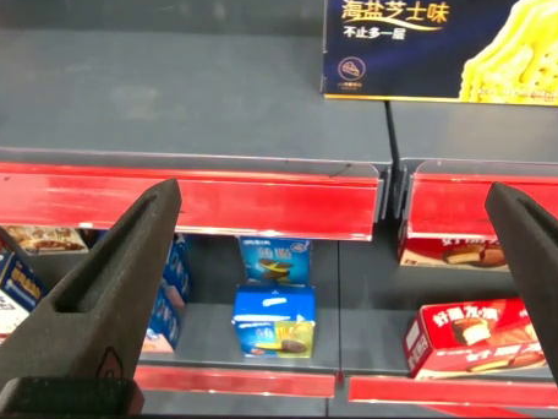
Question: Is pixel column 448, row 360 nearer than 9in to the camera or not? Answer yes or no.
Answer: No.

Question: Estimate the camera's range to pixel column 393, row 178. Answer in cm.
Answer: About 23.7cm.

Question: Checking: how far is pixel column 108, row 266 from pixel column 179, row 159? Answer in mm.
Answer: About 155mm.

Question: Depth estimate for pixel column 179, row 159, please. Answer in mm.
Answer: About 239mm.

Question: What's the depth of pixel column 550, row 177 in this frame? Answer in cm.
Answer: About 21.9cm.

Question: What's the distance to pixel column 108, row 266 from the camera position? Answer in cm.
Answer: About 9.1cm.

